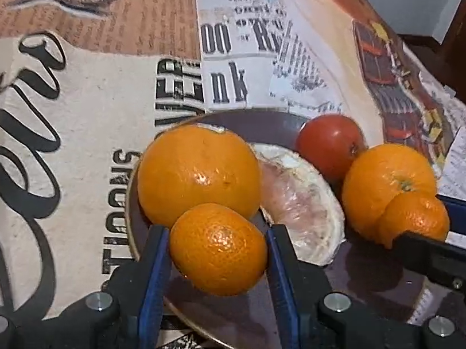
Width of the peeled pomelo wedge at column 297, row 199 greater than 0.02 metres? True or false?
true
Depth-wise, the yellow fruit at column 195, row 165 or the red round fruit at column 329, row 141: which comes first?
From the camera's viewpoint, the closer of the yellow fruit at column 195, row 165 and the red round fruit at column 329, row 141 is the yellow fruit.
